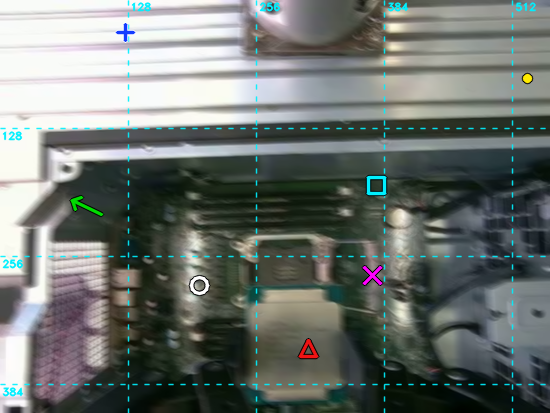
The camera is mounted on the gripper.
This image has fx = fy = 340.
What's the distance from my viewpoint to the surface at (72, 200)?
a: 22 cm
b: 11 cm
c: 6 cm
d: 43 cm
a
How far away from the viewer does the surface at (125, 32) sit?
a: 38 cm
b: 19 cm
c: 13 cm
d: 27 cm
a
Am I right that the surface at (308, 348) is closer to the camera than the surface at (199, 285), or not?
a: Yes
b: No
a
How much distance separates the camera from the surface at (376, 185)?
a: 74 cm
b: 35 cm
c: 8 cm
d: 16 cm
b
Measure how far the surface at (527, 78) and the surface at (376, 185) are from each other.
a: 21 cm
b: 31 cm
a
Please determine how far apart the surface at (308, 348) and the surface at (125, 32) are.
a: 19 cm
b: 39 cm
b
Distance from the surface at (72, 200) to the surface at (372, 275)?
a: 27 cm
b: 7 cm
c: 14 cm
a
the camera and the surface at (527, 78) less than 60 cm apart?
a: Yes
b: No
a
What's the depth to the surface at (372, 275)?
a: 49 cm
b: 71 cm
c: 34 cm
c
